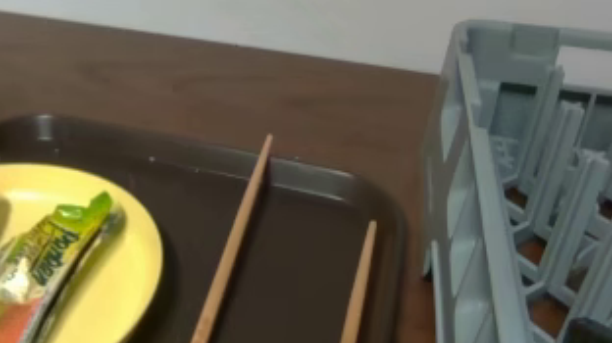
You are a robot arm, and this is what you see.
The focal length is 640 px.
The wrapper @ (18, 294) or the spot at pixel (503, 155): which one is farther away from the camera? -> The spot at pixel (503, 155)
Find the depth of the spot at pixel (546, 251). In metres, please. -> About 0.355 metres
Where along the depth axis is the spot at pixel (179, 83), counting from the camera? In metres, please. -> About 0.552 metres
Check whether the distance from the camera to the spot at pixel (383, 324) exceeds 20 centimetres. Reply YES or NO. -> YES
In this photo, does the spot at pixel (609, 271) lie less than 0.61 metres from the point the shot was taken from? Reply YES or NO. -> YES
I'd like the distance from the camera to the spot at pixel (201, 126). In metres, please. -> About 0.491 metres
